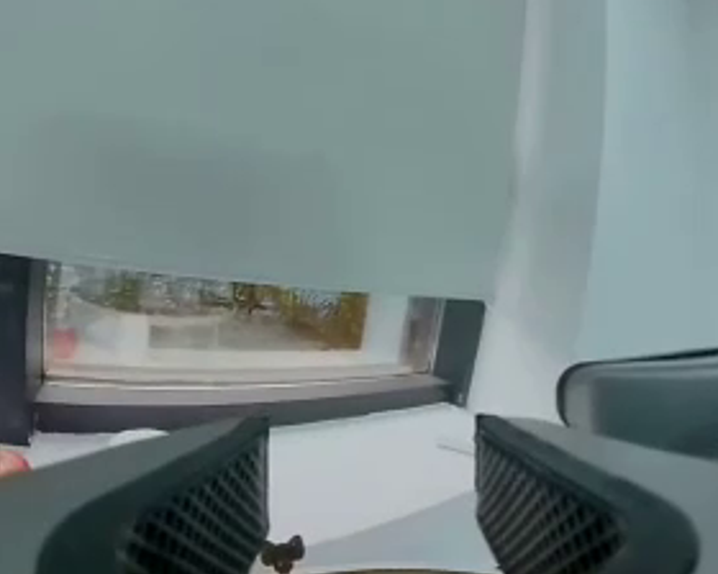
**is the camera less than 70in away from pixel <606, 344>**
Yes.

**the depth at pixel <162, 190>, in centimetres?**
Roughly 46.9cm.

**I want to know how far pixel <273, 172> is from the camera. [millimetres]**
Roughly 541mm.

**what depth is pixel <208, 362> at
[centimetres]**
Roughly 78.5cm.

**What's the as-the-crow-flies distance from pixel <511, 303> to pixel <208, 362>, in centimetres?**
Roughly 66.6cm.

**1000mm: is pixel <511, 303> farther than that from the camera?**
No.

